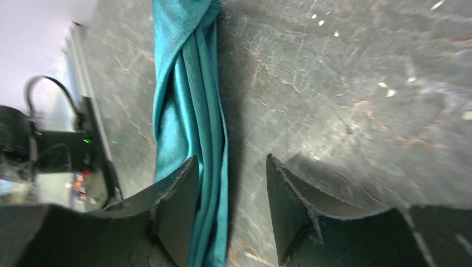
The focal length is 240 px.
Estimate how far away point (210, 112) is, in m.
0.175
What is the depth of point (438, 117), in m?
0.109
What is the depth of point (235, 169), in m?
0.187
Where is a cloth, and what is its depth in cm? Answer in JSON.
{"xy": [191, 134], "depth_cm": 17.4}
